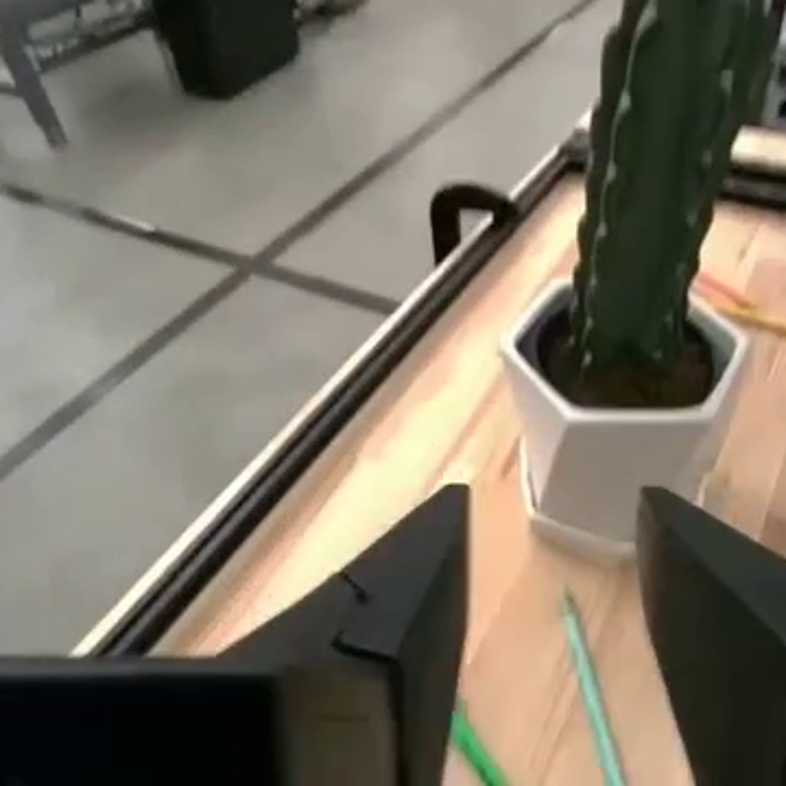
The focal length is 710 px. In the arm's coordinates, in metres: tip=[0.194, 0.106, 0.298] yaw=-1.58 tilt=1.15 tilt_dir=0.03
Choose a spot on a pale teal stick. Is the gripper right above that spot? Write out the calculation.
Pale teal stick: at (605, 730)
Spot straight below the gripper: below the image
Gap right in the image ≈ 0.023 m
Gap up in the image ≈ 0.088 m
Image right, in the arm's axes = (cos(yaw), sin(yaw)) = (cos(-1.58), sin(-1.58)) = (-0.009, -1.000)
Image up, in the arm's axes = (-sin(yaw), cos(yaw)) = (1.000, -0.009)
Move = gap right · image right + gap up · image up = 0.023 · (-0.009, -1.000) + 0.088 · (1.000, -0.009) = (0.088, -0.024) m
Target = tip + move = (0.194, 0.106) + (0.088, -0.024) = (0.282, 0.082) m
Length of the move = √(0.088² + (-0.024)²) = 0.091 m
Lined up (within 0.02 m)? 0.091 ≥ 0.02, so no
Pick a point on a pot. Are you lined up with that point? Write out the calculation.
Pot: at (599, 455)
Spot straight below the gripper: below the image
Gap right in the image ≈ 0.027 m
Gap up in the image ≈ 0.193 m
Image right, in the arm's axes = (cos(yaw), sin(yaw)) = (cos(-1.58), sin(-1.58)) = (-0.009, -1.000)
Image up, in the arm's axes = (-sin(yaw), cos(yaw)) = (1.000, -0.009)
Move = gap right · image right + gap up · image up = 0.027 · (-0.009, -1.000) + 0.193 · (1.000, -0.009) = (0.193, -0.029) m
Target = tip + move = (0.194, 0.106) + (0.193, -0.029) = (0.387, 0.077) m
Length of the move = √(0.193² + (-0.029)²) = 0.195 m
Lined up (within 0.02 m)? 0.195 ≥ 0.02, so no
